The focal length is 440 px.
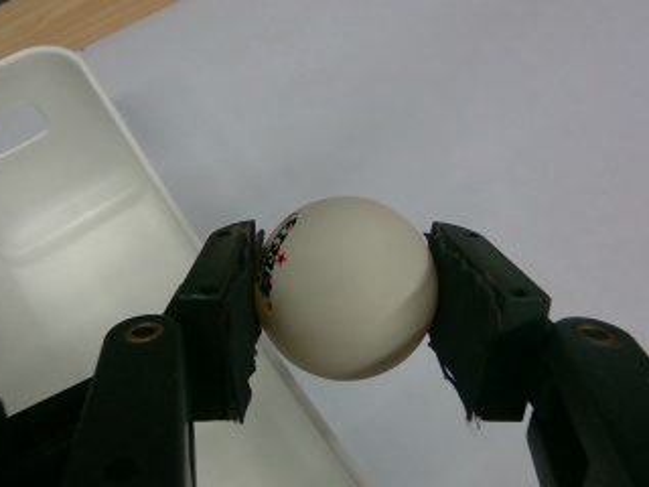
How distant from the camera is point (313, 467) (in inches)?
8.44

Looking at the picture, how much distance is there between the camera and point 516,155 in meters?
0.28

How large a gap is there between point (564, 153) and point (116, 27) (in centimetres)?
32.4

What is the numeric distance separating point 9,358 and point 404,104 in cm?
26.4

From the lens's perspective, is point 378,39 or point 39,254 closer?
point 39,254

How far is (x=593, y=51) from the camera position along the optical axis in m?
0.32

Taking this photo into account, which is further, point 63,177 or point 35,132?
point 35,132

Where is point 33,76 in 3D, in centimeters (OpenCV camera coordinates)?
(-12.5, -7.2, 18.0)

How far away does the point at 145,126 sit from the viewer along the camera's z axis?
26.8 centimetres

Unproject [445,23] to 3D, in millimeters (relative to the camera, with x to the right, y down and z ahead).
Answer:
(85, -156, 314)

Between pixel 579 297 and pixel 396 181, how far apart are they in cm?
12.1

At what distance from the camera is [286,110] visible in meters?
0.28

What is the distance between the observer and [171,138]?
26.7cm

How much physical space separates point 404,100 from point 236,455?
0.23 m

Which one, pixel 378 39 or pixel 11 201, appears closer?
pixel 11 201

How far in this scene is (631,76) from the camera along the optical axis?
0.31m

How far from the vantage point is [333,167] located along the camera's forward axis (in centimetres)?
26.9
